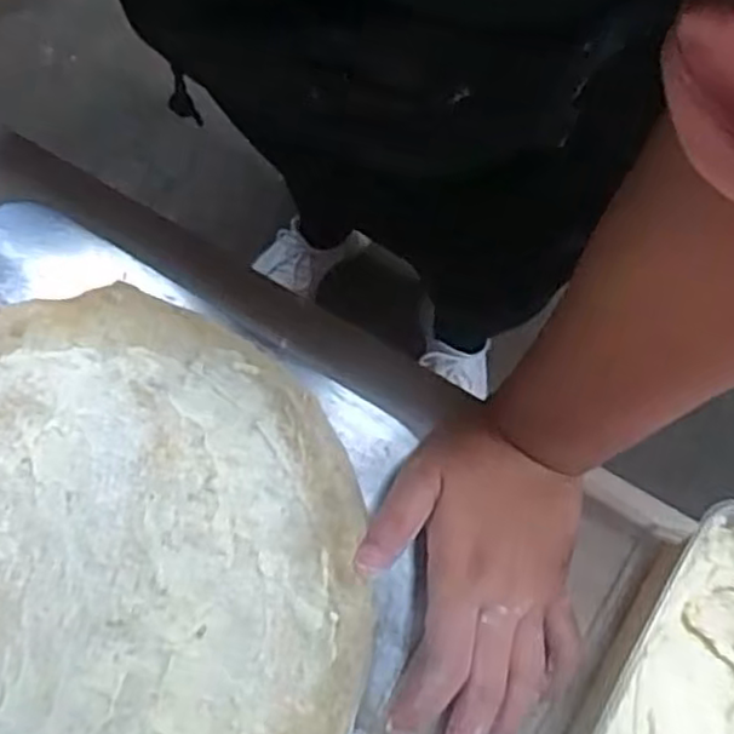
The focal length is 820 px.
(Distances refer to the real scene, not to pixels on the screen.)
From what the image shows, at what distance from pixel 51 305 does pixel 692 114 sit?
31.9 cm

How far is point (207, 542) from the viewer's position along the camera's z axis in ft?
1.329

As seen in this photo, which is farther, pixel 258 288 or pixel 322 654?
pixel 258 288

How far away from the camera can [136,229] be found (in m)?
0.463

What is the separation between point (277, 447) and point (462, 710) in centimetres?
14.7

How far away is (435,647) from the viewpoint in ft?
1.232

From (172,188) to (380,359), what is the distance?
3.125ft

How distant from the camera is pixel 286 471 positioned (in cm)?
42.0

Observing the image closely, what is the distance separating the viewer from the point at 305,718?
0.398 m

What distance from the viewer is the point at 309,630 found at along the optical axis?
406 millimetres

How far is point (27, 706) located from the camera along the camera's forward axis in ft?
1.233

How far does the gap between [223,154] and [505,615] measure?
1076mm

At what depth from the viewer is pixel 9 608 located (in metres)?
0.383

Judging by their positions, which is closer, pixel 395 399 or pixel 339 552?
pixel 339 552

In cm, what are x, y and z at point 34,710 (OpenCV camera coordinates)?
(-15.5, 15.7, 37.6)

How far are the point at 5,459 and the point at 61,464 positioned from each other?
2.7cm

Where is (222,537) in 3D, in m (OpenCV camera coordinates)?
(-0.074, 0.083, 0.407)

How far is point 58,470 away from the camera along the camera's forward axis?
0.401m

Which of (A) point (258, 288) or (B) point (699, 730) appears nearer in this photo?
(B) point (699, 730)

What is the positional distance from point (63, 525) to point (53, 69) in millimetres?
1095

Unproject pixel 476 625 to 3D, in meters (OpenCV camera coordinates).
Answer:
(0.046, 0.114, 0.383)
